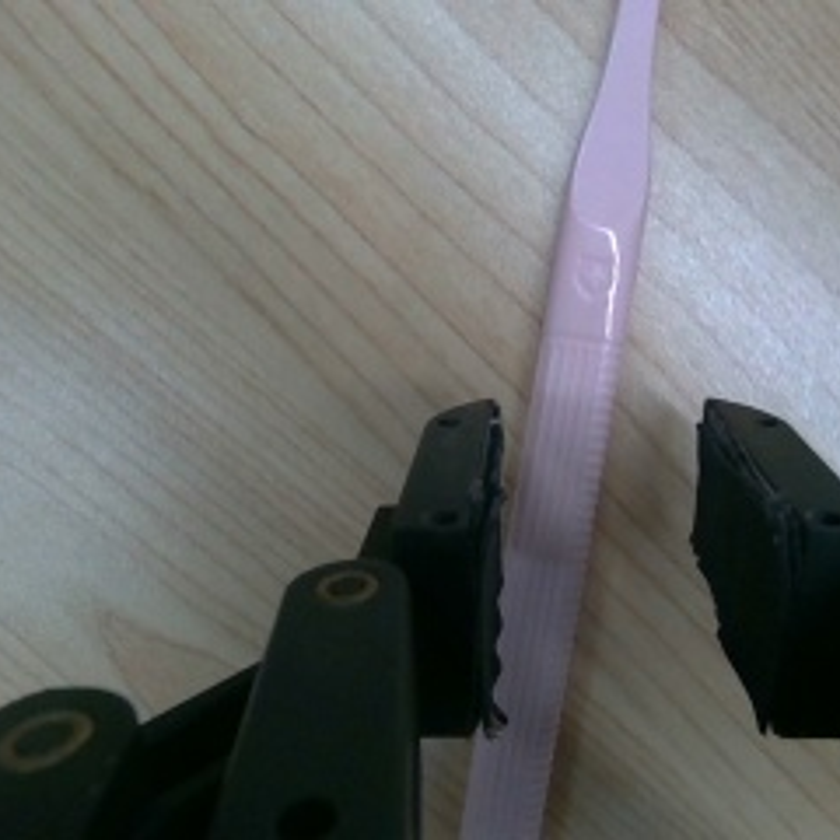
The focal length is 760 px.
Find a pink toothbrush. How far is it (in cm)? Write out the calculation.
Position in the image: (575, 376)
Edges: (531, 415), (607, 427)
Size in the image = √((607 − 531)² + (427 − 415)²) = 77 px
Physical size ≈ 1.2 cm
Depth = focal length × physical size ÷ size in the image = 760 × 1.2 ÷ 77 = 11.8 cm
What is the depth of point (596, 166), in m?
0.119
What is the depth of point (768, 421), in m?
0.091
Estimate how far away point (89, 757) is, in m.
0.053
